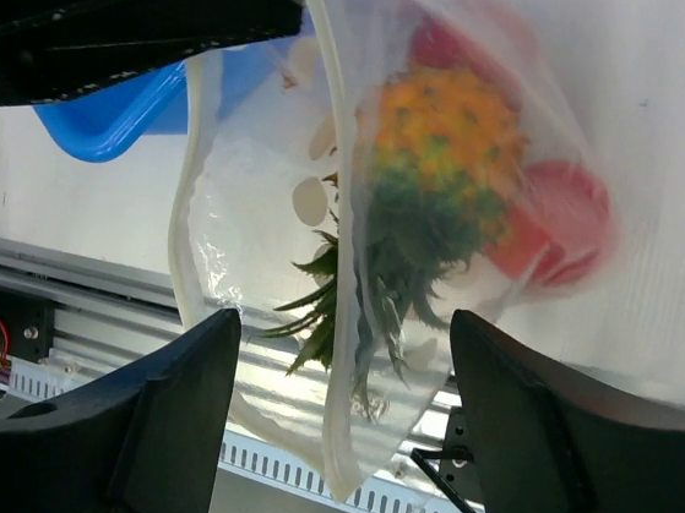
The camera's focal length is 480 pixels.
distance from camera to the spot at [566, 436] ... 0.07 metres.
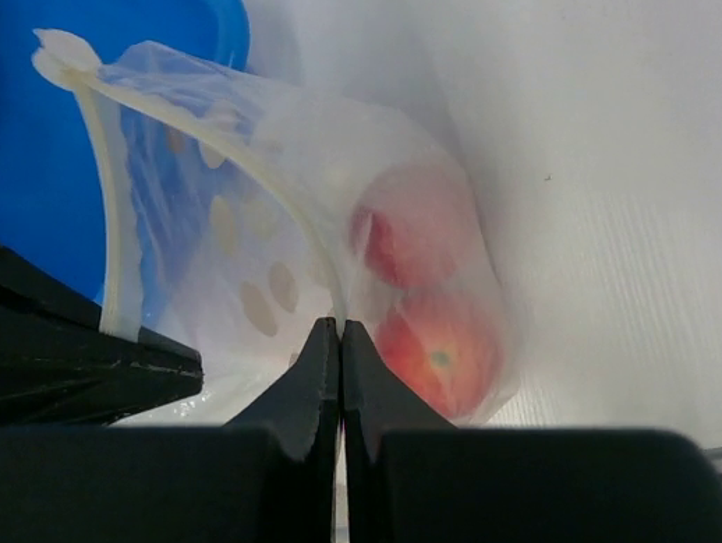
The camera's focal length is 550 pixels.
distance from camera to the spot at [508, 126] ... 0.37 metres.
